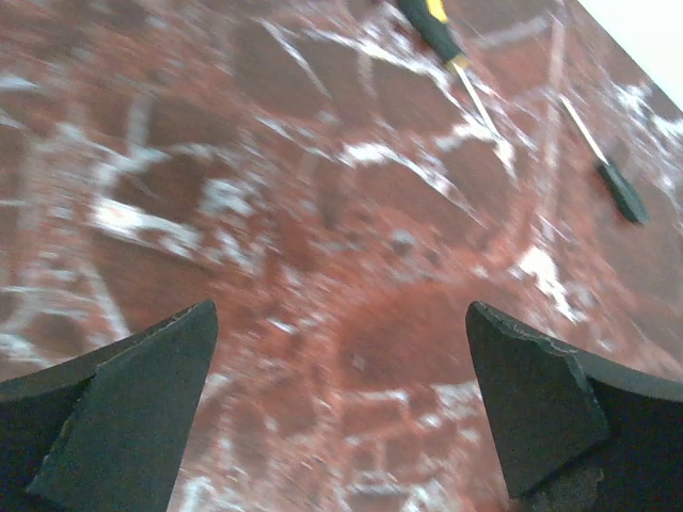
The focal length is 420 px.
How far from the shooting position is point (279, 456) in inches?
8.99

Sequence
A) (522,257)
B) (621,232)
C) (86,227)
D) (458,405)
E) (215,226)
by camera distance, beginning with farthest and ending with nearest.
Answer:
(621,232) > (522,257) > (458,405) > (215,226) > (86,227)

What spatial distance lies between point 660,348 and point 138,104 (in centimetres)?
48.2

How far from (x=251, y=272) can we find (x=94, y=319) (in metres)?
0.080

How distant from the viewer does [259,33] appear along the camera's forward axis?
0.261 metres

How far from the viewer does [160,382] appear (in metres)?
0.105

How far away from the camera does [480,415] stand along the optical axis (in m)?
0.292

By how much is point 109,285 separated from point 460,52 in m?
0.288

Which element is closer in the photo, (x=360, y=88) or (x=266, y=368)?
(x=266, y=368)

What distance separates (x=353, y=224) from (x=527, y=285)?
6.25 inches

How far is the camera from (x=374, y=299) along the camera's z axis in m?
0.269

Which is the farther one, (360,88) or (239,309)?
(360,88)

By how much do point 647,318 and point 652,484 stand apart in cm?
41.1

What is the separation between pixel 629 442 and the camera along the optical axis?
0.225ft

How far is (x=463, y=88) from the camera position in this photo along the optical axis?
1.086 ft

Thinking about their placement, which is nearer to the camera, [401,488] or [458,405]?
[401,488]

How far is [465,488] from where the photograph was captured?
27.8cm

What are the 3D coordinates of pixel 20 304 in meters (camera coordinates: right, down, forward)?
(-0.147, 0.022, 0.188)

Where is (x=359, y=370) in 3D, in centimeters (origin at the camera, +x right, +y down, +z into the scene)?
(1.0, 7.0, 25.7)

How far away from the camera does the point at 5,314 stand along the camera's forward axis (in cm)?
18.5

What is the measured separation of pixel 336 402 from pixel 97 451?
181 mm

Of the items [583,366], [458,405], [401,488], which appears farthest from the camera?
[458,405]

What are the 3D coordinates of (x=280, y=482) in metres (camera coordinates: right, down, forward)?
(-0.034, 0.123, 0.226)
